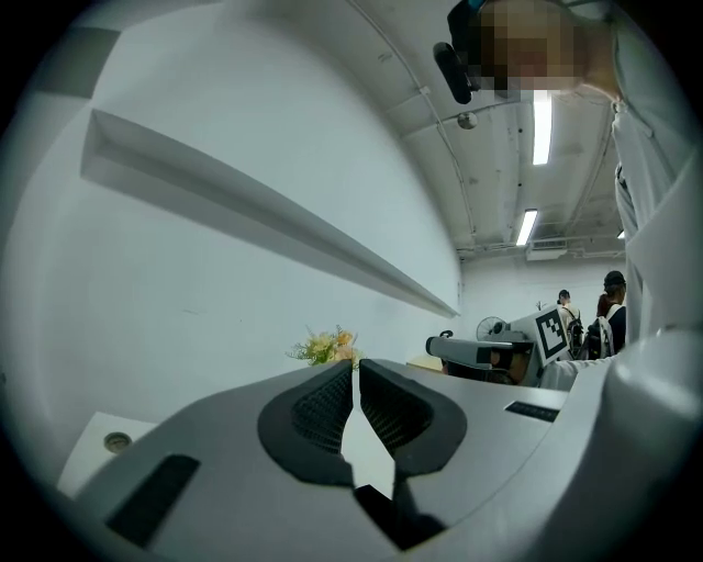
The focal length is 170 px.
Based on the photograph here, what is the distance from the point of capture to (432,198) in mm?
2109

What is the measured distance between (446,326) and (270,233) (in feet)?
11.01

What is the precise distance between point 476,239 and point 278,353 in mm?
4095

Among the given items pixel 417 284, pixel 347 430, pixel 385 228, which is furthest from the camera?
pixel 417 284

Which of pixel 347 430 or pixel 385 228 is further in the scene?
pixel 385 228

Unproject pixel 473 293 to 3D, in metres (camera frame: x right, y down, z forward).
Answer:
(3.098, 0.371, 3.650)

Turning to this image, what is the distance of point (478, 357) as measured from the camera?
0.15 metres

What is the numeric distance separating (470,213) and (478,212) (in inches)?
5.53

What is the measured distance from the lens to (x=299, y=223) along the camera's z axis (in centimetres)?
67.9

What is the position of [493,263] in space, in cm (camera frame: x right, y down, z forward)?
(359.0, -38.3, 344.1)

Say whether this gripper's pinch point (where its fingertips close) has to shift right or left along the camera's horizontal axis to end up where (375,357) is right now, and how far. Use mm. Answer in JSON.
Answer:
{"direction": "right", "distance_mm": 158}

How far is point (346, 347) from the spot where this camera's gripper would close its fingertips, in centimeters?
35.0

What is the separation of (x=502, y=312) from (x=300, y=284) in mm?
4535

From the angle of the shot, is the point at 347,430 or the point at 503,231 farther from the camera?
the point at 503,231

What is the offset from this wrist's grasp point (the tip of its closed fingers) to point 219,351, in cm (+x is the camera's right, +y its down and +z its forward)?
(-46.0, 19.5, 34.0)

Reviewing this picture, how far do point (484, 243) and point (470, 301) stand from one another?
4.855 feet

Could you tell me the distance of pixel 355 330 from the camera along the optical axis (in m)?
0.97

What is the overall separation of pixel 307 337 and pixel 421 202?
174.8 cm

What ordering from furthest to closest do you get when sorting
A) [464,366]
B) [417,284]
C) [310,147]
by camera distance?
[417,284] → [310,147] → [464,366]

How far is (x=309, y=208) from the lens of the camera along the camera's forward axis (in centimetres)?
58.1

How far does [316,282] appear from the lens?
78.4 centimetres

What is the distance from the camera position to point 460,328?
143.36 inches

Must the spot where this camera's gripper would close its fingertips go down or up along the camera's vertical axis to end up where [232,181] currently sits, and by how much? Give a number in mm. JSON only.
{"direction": "up", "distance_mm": 377}

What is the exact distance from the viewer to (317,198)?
613 millimetres

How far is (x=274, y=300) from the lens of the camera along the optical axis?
0.62 metres

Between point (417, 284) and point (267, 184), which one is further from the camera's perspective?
point (417, 284)

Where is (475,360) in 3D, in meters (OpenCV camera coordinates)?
(0.138, 0.092, 0.150)
